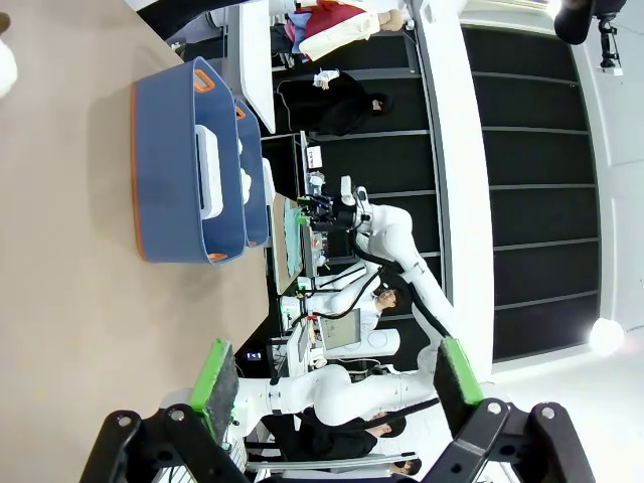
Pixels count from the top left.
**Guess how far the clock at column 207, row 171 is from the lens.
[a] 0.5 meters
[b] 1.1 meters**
a

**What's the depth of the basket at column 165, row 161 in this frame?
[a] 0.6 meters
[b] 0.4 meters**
b

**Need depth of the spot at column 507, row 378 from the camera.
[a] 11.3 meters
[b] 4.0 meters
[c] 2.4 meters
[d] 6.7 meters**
b

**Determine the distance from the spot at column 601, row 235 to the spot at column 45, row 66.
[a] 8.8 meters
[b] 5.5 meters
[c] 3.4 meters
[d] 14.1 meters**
b

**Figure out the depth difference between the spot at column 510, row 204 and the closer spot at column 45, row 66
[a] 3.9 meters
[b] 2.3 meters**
a

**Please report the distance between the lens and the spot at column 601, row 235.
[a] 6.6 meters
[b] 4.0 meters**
b

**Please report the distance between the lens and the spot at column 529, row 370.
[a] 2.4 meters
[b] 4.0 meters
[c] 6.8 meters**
b

